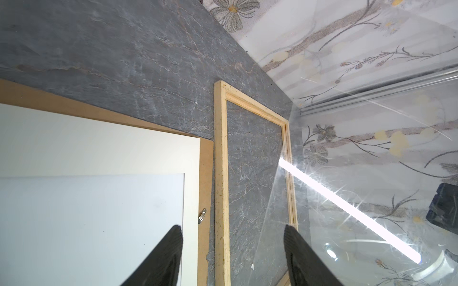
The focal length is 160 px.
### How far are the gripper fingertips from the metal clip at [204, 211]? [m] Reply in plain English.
Around 0.171 meters, I'd say.

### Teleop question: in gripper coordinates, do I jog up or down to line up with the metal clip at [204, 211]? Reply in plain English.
In the gripper frame, pointing straight at the metal clip at [204, 211] requires the gripper to move down.

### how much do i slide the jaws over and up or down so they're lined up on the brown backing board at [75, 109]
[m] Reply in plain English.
0.148 meters left and 0.045 meters up to line up with the brown backing board at [75, 109].

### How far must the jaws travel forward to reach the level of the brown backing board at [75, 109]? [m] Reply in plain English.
That'd be 0.087 meters.

